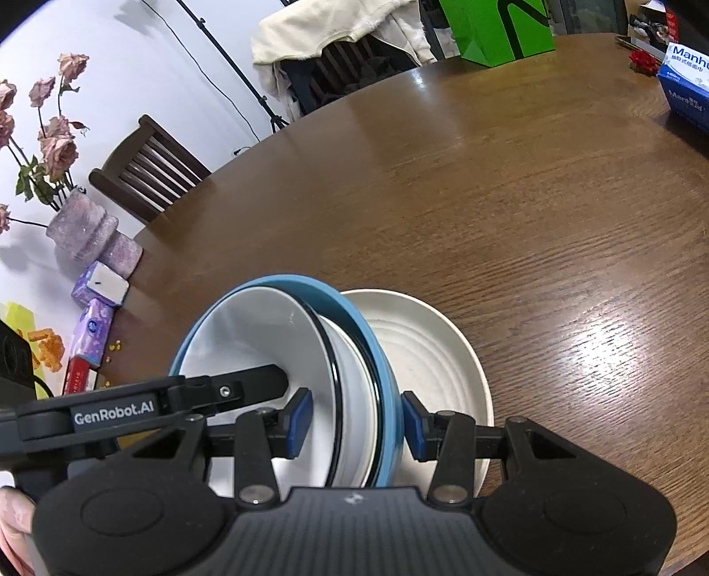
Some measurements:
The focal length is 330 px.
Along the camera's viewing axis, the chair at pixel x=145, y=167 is 85.3 cm out.
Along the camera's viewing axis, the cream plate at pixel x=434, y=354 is 21.6 cm out.
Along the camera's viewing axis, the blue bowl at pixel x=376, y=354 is 12.9 cm out.
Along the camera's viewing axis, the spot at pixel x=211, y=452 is 8.7 cm out.
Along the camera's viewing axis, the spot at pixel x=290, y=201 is 43.1 cm out.
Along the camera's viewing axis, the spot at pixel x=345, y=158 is 42.6 cm out.
